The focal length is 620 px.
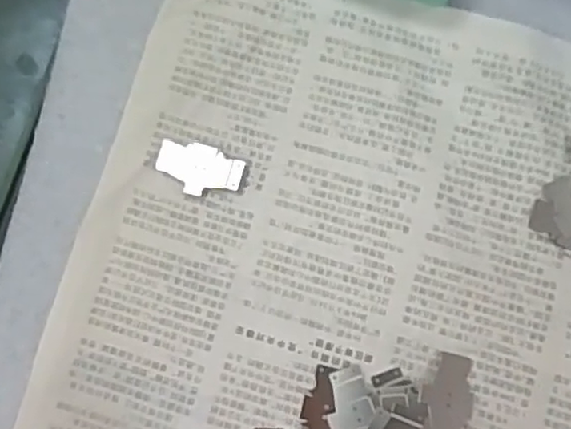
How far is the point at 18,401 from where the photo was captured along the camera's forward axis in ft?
0.787

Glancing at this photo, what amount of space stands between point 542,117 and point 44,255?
207 millimetres

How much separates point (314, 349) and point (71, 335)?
0.313 feet

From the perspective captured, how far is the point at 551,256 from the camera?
0.826ft

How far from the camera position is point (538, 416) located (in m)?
0.244

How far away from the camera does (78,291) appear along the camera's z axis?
0.799ft

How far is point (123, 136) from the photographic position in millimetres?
253

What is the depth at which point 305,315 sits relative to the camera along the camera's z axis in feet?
0.807

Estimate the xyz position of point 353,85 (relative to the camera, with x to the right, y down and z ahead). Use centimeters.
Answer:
(2.7, -5.3, 25.7)

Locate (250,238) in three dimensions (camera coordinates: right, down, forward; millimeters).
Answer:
(-15, 9, 251)

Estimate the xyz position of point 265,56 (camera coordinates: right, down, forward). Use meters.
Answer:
(-0.009, -0.066, 0.258)

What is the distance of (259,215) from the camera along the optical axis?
0.252 meters

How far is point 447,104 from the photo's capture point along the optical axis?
10.17 inches

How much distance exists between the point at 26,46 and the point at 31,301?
0.353 feet

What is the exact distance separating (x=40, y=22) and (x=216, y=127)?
0.090 meters

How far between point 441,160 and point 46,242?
162 millimetres

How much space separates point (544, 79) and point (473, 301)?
9.5cm

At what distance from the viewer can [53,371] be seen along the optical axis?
0.240 meters
